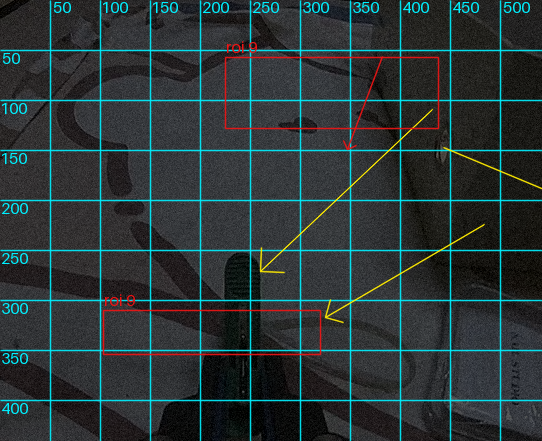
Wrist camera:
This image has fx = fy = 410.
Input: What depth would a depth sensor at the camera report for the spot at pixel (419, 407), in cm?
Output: 13.7
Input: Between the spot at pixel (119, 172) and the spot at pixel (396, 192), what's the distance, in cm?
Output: 15.6
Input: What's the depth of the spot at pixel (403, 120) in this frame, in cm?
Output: 25.7
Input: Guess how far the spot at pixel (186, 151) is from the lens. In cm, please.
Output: 23.3
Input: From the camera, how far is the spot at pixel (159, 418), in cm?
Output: 12.2
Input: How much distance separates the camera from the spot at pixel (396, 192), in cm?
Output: 23.1
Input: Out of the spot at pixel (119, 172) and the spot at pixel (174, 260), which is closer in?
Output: spot at pixel (174, 260)
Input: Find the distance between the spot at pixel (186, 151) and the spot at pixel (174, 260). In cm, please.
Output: 8.4
